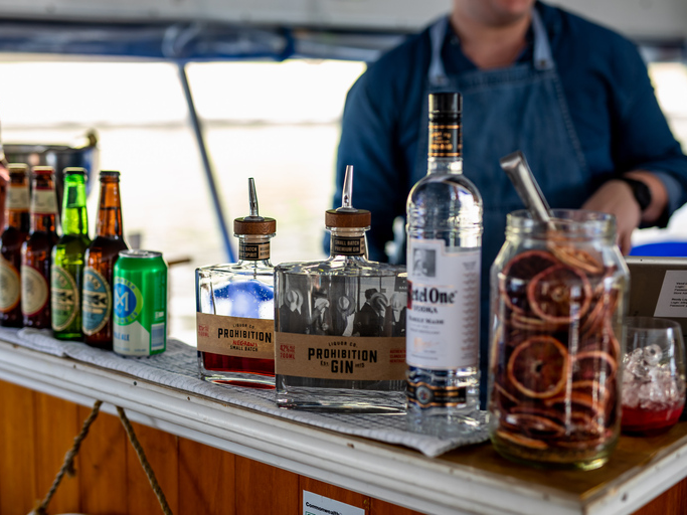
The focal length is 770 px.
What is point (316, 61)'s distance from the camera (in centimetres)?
429

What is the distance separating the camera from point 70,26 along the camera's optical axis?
3701 millimetres

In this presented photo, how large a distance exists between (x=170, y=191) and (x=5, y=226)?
3.73 meters

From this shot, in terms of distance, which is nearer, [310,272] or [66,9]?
[310,272]

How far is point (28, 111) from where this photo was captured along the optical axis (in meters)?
4.03

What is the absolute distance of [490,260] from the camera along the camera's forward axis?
1885 millimetres

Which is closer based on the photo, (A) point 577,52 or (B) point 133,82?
(A) point 577,52

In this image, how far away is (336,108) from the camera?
4.87 metres

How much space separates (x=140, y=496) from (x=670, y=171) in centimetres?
137

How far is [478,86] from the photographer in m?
1.89

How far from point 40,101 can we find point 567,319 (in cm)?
388

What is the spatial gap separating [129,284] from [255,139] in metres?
3.78

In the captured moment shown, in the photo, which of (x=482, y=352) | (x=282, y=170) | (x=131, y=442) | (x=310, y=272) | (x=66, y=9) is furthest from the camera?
(x=282, y=170)

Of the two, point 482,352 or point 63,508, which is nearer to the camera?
point 63,508

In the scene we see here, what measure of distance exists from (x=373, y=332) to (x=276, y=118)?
13.0ft

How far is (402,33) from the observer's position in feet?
14.6

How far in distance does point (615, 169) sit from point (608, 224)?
51.7 inches

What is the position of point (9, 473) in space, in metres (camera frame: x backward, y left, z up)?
(-1.35, 0.59, -0.38)

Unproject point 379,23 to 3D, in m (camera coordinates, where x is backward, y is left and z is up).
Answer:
(-4.40, -0.21, 1.33)

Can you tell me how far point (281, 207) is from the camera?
213 inches

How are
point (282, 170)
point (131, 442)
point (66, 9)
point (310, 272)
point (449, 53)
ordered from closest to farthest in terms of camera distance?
point (310, 272) → point (131, 442) → point (449, 53) → point (66, 9) → point (282, 170)

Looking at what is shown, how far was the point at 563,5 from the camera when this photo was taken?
500 centimetres

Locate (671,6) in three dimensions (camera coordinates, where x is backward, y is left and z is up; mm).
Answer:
(-5146, -2171, 1662)
